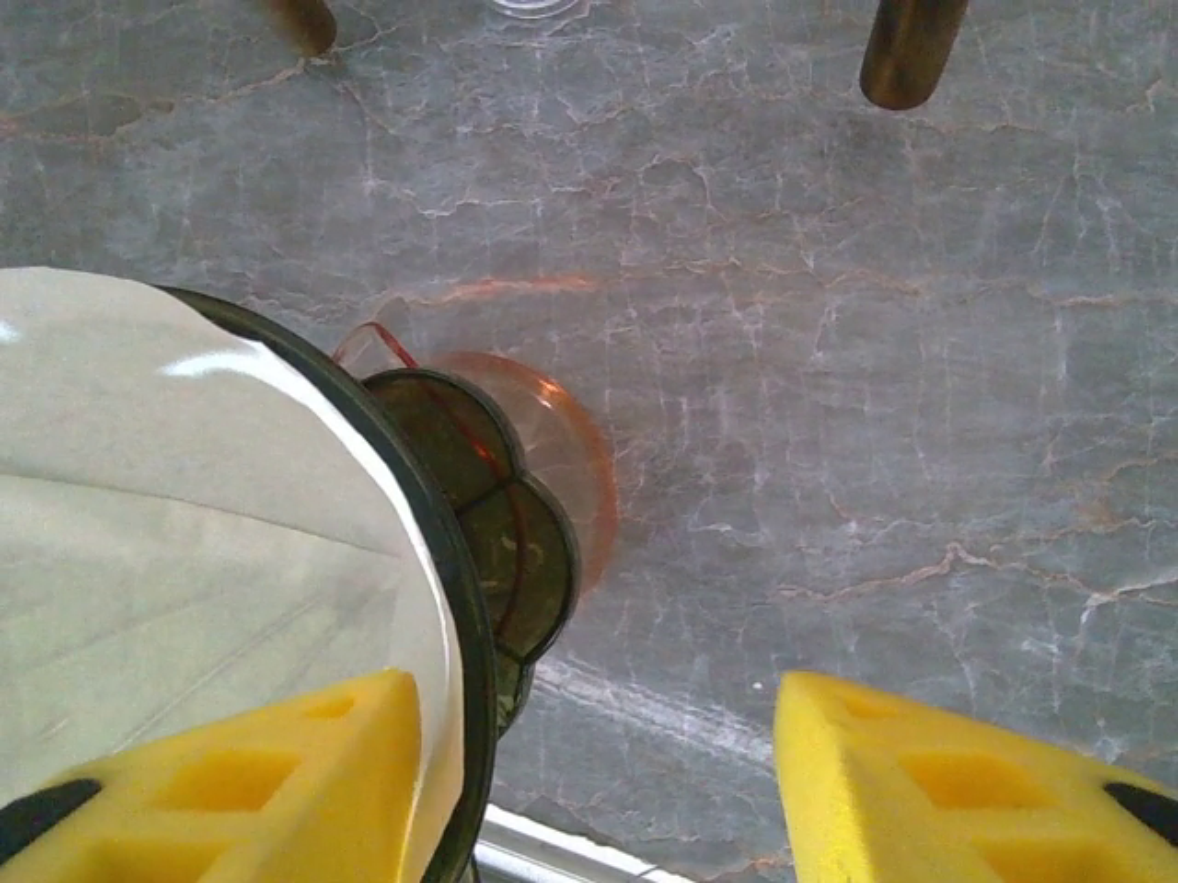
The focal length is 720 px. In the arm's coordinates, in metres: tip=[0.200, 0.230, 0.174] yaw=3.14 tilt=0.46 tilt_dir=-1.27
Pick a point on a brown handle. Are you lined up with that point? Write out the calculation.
Brown handle: pixel (913, 32)
Spot straight below the gripper: (665, 530)
Gap right in the picture ≈ 0.069 m
Gap up in the picture ≈ 0.139 m
Picture right, in the arm's axes = (cos(yaw), sin(yaw)) = (cos(3.14), sin(3.14)) = (-1.000, 0.002)
Picture up, in the arm's axes = (-sin(yaw), cos(yaw)) = (-0.002, -1.000)
Move = gap right × picture right + gap up × picture up = 0.069 × (-1.000, 0.002) + 0.139 × (-0.002, -1.000) = (-0.069, -0.139) m
Goal = tip + move = (0.200, 0.230) + (-0.069, -0.139) = (0.131, 0.091) m
Distance to move = √((-0.069)² + (-0.139)²) = 0.155 m
Lined up (within 0.02 m)? 0.155 ≥ 0.02, so no
